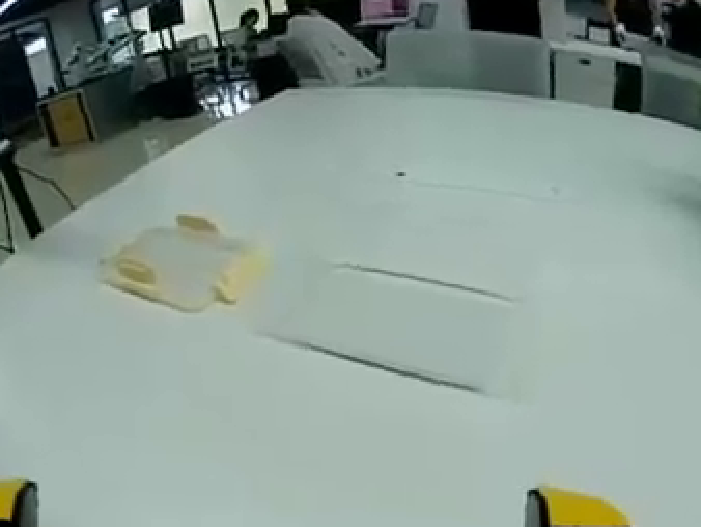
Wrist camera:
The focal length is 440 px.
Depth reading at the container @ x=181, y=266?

43.2cm or so.

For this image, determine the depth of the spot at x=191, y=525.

Looks like 20.5cm.

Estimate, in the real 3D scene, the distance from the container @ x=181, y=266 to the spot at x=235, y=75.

Roughly 502.3cm.

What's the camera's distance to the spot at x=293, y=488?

About 22.8cm.

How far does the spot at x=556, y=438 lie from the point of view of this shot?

That's 24.0cm.

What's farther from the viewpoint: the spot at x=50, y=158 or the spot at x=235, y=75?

The more distant is the spot at x=235, y=75.

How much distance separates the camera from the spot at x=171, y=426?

About 26.8cm.

